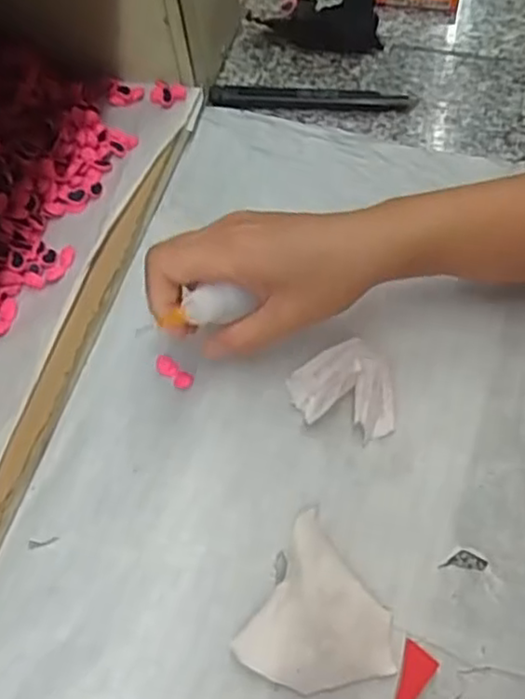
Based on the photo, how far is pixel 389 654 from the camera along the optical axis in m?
0.284

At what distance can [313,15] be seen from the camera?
518 millimetres

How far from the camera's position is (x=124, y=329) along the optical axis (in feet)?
1.295

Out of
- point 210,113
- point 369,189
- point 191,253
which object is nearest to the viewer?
point 191,253

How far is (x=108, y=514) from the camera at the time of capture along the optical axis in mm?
328

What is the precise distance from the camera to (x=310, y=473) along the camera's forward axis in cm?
33.1

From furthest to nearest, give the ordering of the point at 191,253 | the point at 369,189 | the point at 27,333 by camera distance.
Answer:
1. the point at 369,189
2. the point at 27,333
3. the point at 191,253

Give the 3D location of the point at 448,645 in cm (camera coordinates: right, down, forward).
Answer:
(8.2, 12.9, 28.6)

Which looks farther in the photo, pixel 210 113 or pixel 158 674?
pixel 210 113

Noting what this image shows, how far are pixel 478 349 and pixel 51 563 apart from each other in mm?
240

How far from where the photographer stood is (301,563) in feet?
0.971

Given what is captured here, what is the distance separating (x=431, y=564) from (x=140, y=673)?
0.446ft

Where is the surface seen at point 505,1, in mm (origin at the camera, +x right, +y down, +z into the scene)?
(205, -289, 556)

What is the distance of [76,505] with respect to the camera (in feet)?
1.090

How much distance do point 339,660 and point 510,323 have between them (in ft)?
0.665

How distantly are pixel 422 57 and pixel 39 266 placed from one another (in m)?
0.328

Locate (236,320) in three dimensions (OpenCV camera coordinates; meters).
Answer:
(-0.011, -0.013, 0.329)

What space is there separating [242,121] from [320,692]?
0.363 metres

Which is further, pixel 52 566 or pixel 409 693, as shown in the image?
pixel 52 566

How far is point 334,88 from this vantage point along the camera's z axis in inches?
19.25

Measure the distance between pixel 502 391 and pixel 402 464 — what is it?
69 millimetres

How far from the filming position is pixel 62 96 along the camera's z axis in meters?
0.447

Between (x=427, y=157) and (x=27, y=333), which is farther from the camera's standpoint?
(x=427, y=157)
